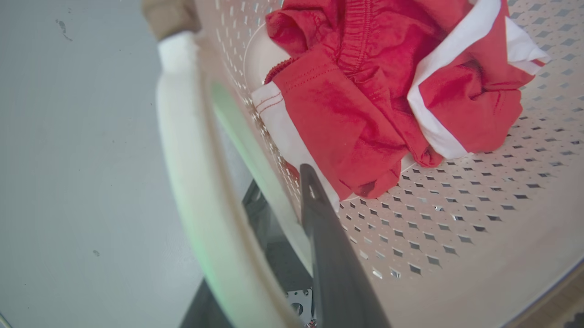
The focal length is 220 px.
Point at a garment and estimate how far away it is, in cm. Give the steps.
Pixel: (400, 79)
Edges: (253, 101), (519, 101)
Size in the image = 519 − 253 = 266 px
Actual size ≈ 24.9 cm
Distance = focal length × actual size ÷ size in the image = 220 × 24.9 ÷ 266 = 20.6 cm
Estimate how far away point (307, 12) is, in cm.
19.2
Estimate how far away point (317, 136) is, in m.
0.211
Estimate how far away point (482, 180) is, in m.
0.185
